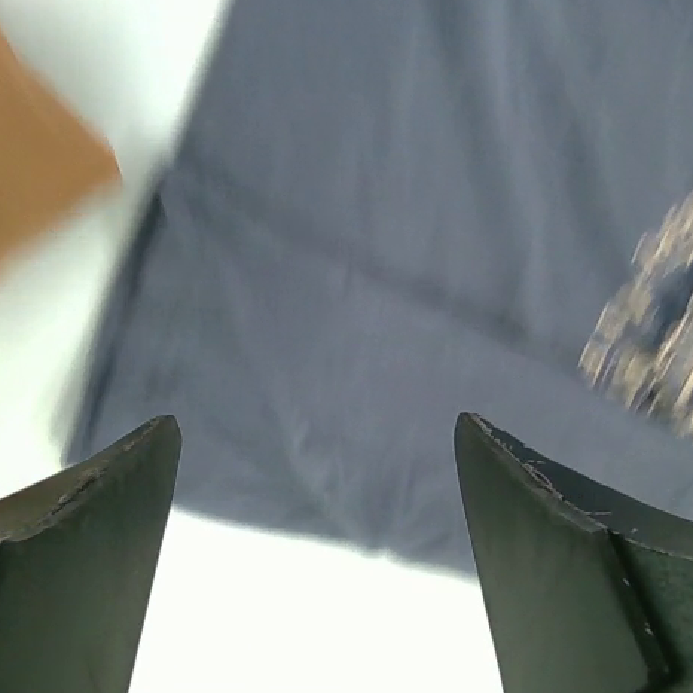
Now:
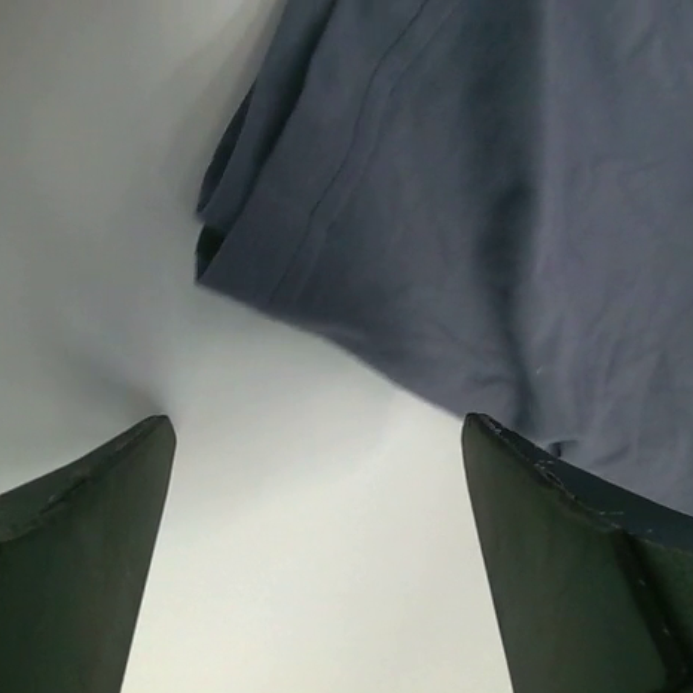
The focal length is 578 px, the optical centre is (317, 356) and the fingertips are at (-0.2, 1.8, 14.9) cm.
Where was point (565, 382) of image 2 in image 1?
[361, 503]
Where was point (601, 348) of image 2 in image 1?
[395, 475]
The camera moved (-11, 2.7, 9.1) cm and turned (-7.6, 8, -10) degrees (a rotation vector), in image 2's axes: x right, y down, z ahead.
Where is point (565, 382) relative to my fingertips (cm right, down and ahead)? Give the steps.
Same point in image 1: (361, 503)
Lens distortion: small
With the camera's turn undone = (361, 503) rotated by (7.6, -8, 10) degrees = (261, 422)
Disparity in x = 261 - 565 = -304 px
Pixels from centre = 261 - 317 = -56 px
Depth = (focal length × move right - pixels from centre × move ahead) / disparity = (578 × (-11) - (-56) × 9.1) / (-304) = (-6358 - (-509.6)) / (-304) = -5848.4 / (-304) = 19.2 cm
Right of the camera ≈ 8.4 cm
Down from the camera ≈ 0.9 cm
Offset = (right, down, depth) - fingertips = (8.4, 0.9, 19.2) - (-0.2, 1.8, 14.9) = (8.6, -0.9, 4.3) cm
Between the fingers? no
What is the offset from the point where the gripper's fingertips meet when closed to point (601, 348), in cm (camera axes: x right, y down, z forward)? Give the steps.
Same point in image 1: (395, 475)
Lens distortion: small
With the camera's turn undone = (395, 475) rotated by (7.6, -8, 10) degrees = (299, 401)
Disparity in x = 299 - 601 = -302 px
Pixels from centre = 299 - 317 = -18 px
Depth = (focal length × move right - pixels from centre × move ahead) / disparity = (578 × (-11) - (-18) × 9.1) / (-302) = (-6358 - (-163.8)) / (-302) = -6194.2 / (-302) = 20.5 cm
Right of the camera = (x - centre x) × depth / focal length = (601 - 317) × 20.5 / 578 = 10.1 cm
Down from the camera = (y - centre y) × depth / focal length = (348 - 356) × 20.5 / 578 = -0.3 cm
Offset = (right, down, depth) - fingertips = (10.1, -0.3, 20.5) - (-0.2, 1.8, 14.9) = (10.3, -2.1, 5.6) cm
Between the fingers? no
